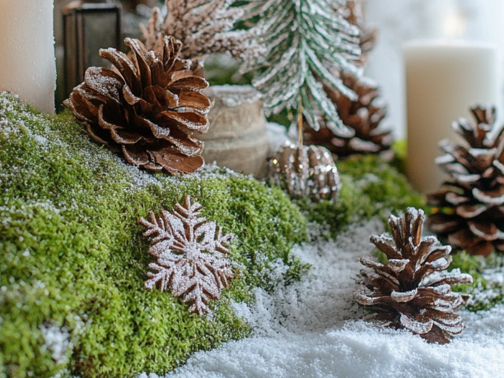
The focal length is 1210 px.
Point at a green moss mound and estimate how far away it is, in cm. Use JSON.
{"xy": [95, 253], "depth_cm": 59.6}
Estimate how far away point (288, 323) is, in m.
0.646
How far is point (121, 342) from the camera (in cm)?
58.3
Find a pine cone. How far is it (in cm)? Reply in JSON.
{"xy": [146, 107], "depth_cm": 65.0}
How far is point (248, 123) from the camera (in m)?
0.719
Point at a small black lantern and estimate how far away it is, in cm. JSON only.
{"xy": [89, 30], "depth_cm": 72.7}
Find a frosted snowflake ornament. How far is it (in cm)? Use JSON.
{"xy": [188, 255], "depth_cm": 62.5}
